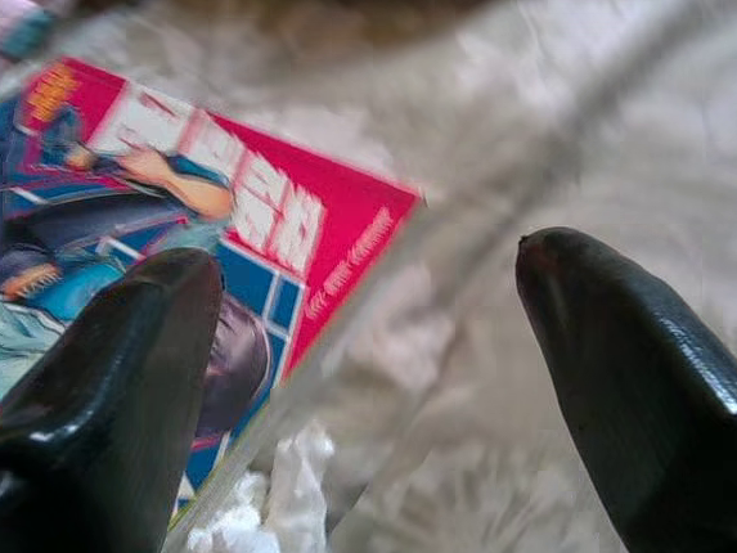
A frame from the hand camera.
<question>Checking: how far is the point at (585,426) from my camera right now?</question>
<answer>That's 76 millimetres.</answer>
<question>For this image, determine the depth of the point at (310,311).</question>
<answer>Looks like 150 millimetres.</answer>
<question>Tell which is farther away: the point at (200,497) or the point at (736,55).</question>
<answer>The point at (736,55).</answer>
